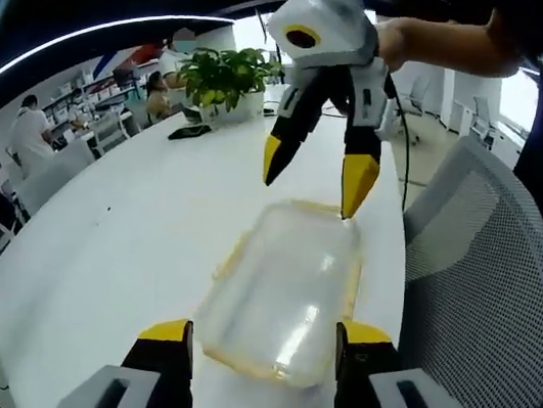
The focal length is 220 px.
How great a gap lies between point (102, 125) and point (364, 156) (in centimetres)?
344.3

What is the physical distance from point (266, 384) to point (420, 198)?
0.330 m

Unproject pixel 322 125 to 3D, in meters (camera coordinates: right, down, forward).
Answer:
(0.171, -0.266, 0.680)

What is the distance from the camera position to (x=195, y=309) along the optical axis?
21.4 cm

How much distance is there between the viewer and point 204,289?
0.236 m

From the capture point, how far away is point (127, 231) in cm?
33.6

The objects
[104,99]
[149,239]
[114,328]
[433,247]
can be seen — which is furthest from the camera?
[104,99]

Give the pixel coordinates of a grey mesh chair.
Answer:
(484, 278)

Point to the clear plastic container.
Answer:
(284, 287)

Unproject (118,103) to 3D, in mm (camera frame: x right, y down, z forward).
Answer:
(-3474, -2419, 3661)

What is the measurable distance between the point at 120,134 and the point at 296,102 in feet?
11.146

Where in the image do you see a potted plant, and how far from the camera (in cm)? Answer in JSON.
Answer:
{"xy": [222, 73], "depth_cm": 64.6}

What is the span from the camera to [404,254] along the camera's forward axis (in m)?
0.251

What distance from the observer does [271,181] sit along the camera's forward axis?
0.726 feet

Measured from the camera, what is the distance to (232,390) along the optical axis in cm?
14.1

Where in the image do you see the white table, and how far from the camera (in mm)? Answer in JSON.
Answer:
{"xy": [106, 247], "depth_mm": 305}

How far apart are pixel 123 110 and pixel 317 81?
3.700 m

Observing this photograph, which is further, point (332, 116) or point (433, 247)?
point (332, 116)

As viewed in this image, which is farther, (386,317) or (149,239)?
(149,239)

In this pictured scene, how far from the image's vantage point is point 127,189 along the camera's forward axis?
1.536 feet

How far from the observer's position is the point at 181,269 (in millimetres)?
262
